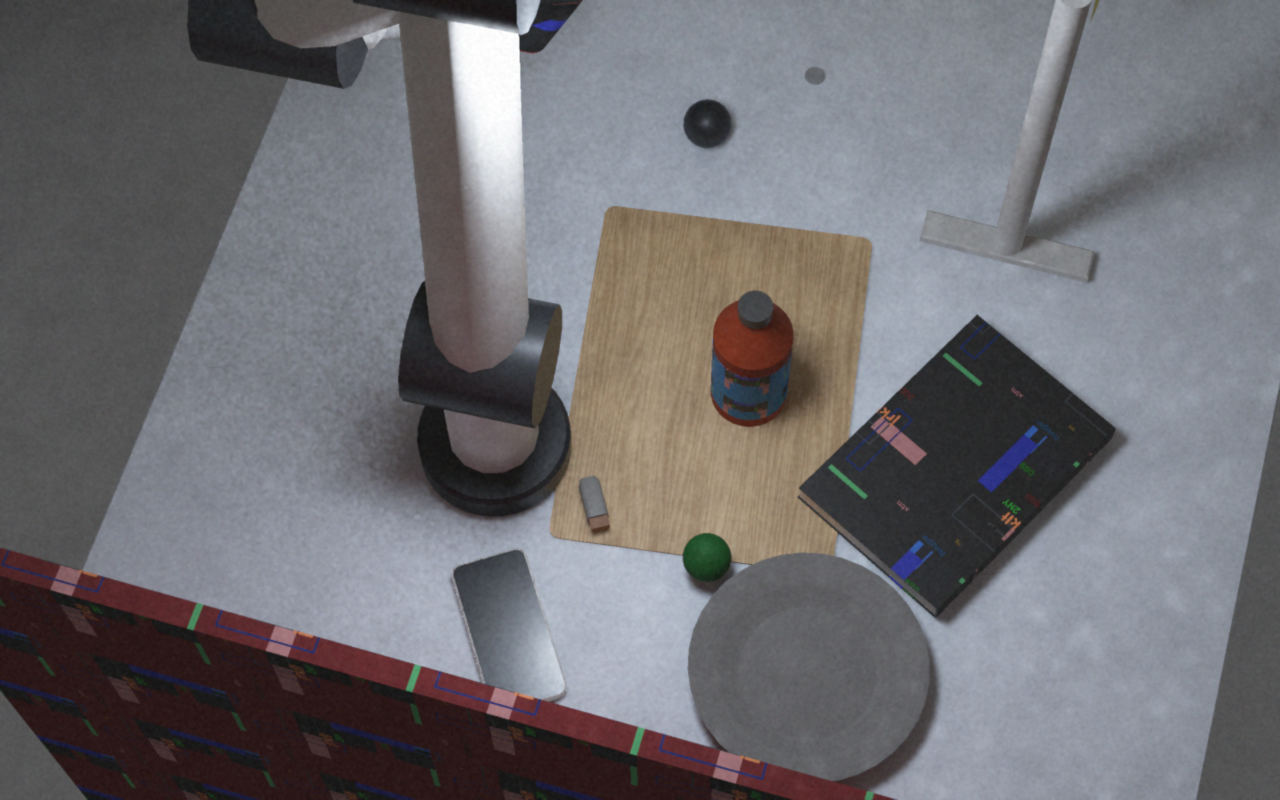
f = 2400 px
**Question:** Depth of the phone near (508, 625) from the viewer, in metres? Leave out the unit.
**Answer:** 2.08

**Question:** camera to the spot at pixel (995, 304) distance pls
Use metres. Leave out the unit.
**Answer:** 2.22

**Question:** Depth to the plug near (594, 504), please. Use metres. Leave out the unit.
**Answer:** 2.12

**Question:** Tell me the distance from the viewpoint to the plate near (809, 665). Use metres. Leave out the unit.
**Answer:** 2.07

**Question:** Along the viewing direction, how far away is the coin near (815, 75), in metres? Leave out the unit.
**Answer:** 2.32

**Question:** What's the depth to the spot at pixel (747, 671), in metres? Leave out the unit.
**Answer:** 2.07

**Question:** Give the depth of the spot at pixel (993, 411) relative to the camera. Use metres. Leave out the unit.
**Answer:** 2.15

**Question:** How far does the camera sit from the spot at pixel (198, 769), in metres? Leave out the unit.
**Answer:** 2.08

